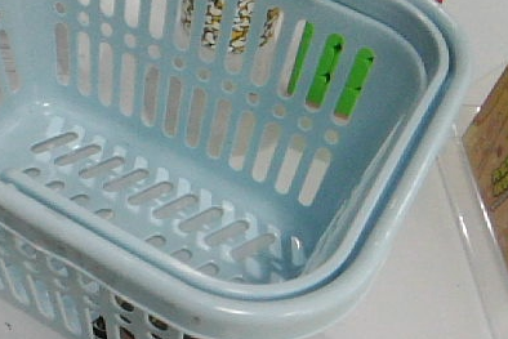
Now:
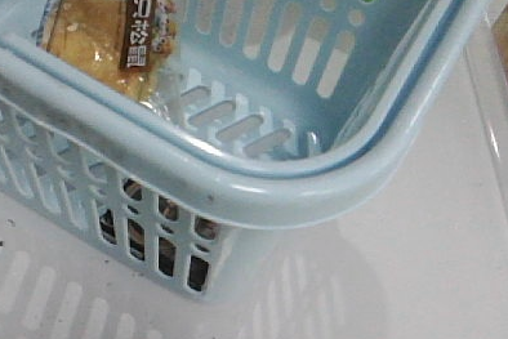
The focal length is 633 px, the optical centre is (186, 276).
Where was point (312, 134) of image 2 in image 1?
[295, 239]
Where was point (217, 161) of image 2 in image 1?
[203, 286]
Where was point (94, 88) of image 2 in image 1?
[89, 218]
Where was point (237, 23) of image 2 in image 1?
[223, 139]
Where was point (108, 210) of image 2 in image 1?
[101, 317]
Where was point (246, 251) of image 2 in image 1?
out of view
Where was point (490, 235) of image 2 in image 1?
[470, 334]
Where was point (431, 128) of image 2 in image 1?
[408, 231]
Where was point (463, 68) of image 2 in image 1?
[435, 176]
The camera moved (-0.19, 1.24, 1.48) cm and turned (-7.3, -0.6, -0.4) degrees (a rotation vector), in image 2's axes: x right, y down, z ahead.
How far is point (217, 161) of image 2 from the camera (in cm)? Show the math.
In image 1: (203, 286)
Lens distortion: small
With the camera's turn undone = (203, 286) rotated by (7.3, 0.6, 0.4) degrees = (210, 205)
Parallax in y = 205 - 161 = 44 px
Pixels from centre = 205 - 276 = -71 px
Depth = (focal length * move down - pixels from centre * move ahead) / parallax = (633 * 1.24 - (-71) * 1.48) / 44 = (784.92 - (-105.08)) / 44 = 890 / 44 = 20.2 cm
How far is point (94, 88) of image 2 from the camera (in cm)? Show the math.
In image 1: (89, 218)
Lens distortion: small
With the camera's turn undone = (89, 218) rotated by (7.3, 0.6, 0.4) degrees = (95, 135)
Parallax in y = 135 - 88 = 47 px
Pixels from centre = 135 - 276 = -141 px
Depth = (focal length * move down - pixels from centre * move ahead) / parallax = (633 * 1.24 - (-141) * 1.48) / 47 = (784.92 - (-208.68)) / 47 = 993.6 / 47 = 21.1 cm
